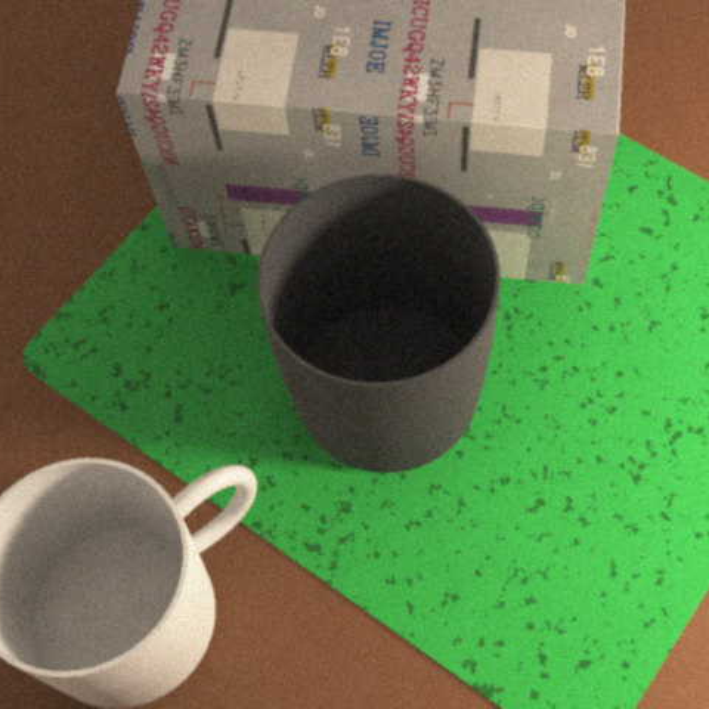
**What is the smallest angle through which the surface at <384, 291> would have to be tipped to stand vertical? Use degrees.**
5

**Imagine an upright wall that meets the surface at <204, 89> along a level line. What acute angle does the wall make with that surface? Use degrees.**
90

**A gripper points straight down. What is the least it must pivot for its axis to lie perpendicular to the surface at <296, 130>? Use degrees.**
90

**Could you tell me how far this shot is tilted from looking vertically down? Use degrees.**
26

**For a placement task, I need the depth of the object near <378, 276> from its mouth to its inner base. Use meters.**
0.12

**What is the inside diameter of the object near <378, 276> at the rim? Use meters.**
0.11

